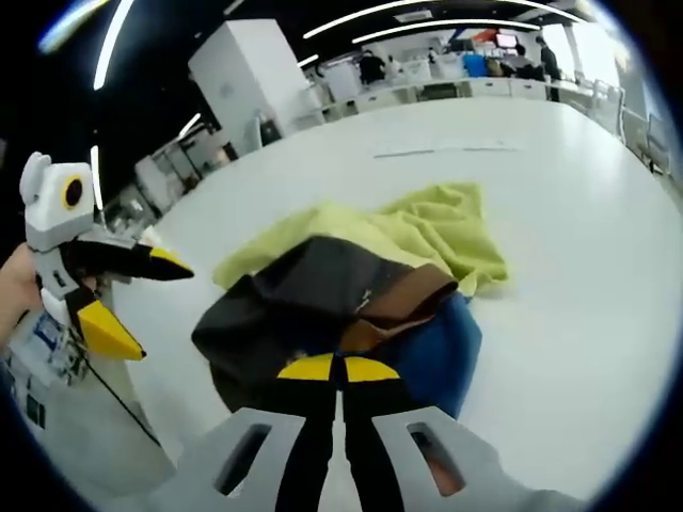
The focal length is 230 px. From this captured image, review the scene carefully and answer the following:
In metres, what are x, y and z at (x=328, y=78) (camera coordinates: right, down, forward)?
(-0.092, -1.881, 1.852)

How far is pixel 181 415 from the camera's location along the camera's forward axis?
0.514ft

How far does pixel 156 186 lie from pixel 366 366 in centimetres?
792.3

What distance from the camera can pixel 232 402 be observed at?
0.15 meters

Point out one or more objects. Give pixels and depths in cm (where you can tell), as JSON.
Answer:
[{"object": "yellow-green cloth", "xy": [438, 229], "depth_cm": 17.9}, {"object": "white round table", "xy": [582, 245]}, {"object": "dark garment", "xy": [288, 304], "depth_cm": 13.3}, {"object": "thin white strip", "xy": [449, 149], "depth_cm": 33.7}]

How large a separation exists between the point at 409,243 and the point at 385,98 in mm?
2305

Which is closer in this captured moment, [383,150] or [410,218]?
[410,218]

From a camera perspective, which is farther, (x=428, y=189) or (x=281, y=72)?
(x=281, y=72)

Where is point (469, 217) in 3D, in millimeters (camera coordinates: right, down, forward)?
(118, -35, 177)

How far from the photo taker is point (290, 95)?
2.46 m

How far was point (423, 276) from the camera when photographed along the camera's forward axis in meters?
0.13

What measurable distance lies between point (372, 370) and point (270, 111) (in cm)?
301.5

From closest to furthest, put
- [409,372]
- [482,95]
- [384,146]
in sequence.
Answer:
[409,372], [384,146], [482,95]

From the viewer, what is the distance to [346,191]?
353 millimetres

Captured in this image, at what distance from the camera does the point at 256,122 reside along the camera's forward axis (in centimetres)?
127.0

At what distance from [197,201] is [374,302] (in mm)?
1116

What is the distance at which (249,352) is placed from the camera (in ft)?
0.53

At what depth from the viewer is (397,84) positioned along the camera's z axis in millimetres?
1775
